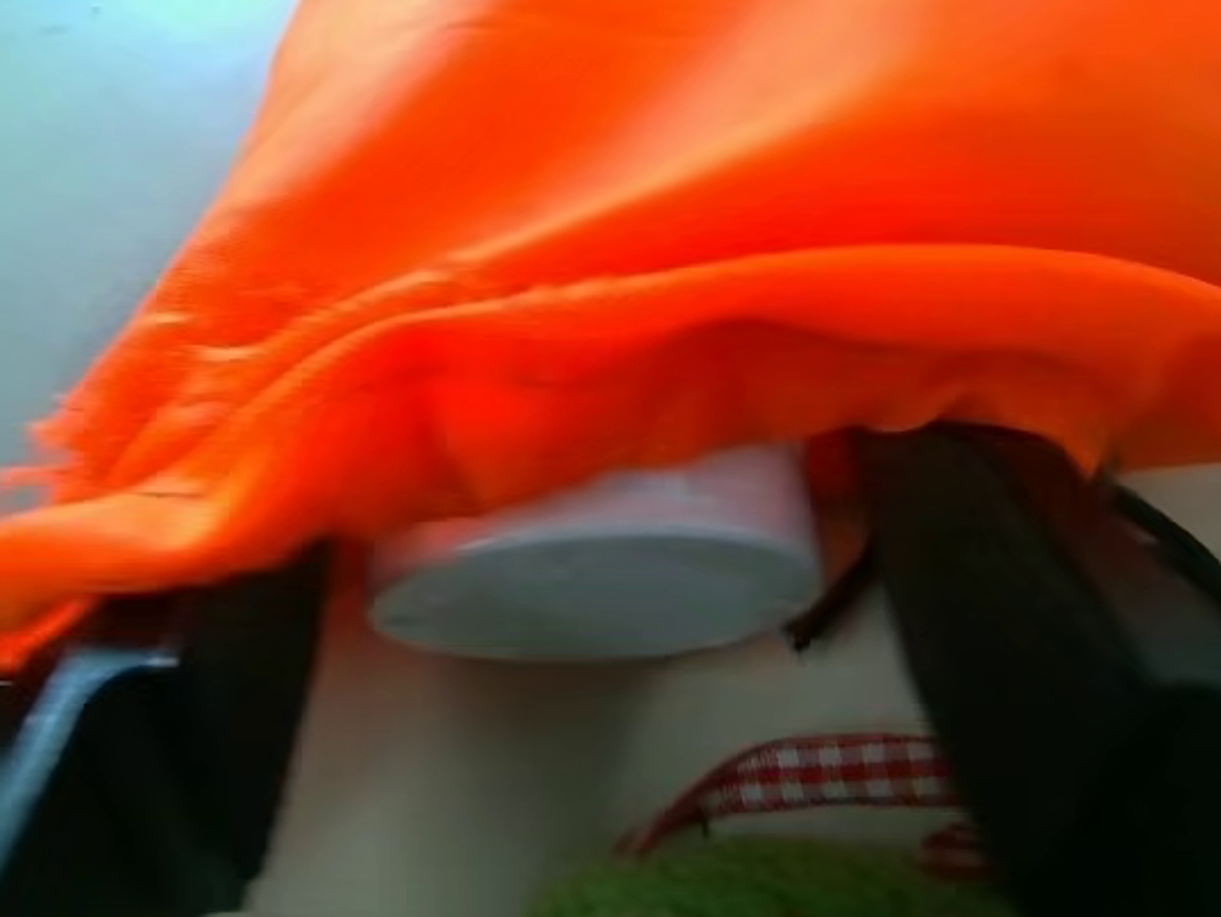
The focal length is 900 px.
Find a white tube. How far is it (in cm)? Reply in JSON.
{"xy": [588, 559], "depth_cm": 7.8}
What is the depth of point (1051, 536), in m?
0.061
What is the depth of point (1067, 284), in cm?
6.4
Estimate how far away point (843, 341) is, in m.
0.068
